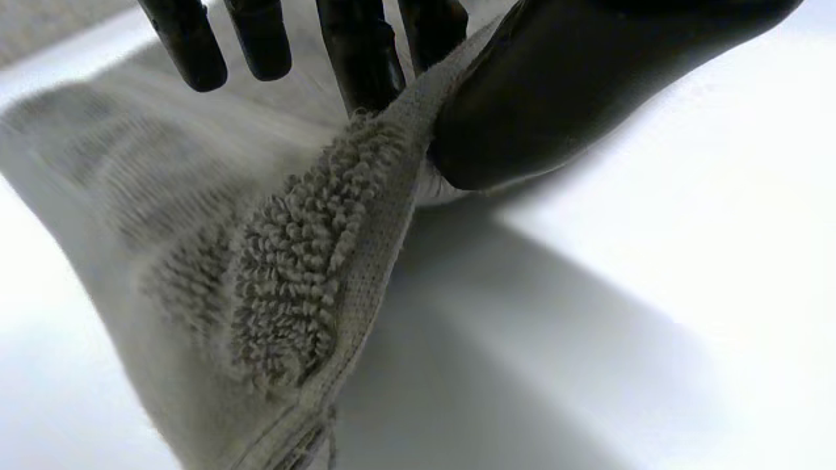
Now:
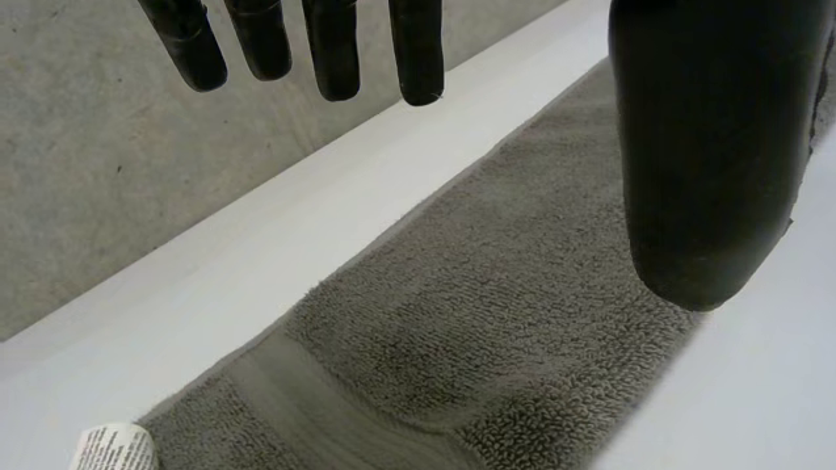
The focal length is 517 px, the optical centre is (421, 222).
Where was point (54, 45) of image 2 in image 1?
out of view
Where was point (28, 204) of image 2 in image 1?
out of view
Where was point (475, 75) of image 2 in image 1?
out of view
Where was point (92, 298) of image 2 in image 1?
[39, 61]
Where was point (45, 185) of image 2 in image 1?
out of view
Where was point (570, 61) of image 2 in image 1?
out of view
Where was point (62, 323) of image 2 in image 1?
[9, 79]
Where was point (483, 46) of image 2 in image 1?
out of view
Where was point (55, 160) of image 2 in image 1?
out of view
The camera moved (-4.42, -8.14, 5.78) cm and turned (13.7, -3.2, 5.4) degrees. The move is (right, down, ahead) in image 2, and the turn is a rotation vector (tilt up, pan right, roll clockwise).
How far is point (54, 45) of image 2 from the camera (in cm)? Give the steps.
Same point in image 1: out of view, so can't triangulate
Depth by eye ≈ 52.8 cm
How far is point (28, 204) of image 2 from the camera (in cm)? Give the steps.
Same point in image 1: out of view, so can't triangulate
Depth by eye ≈ 53.9 cm
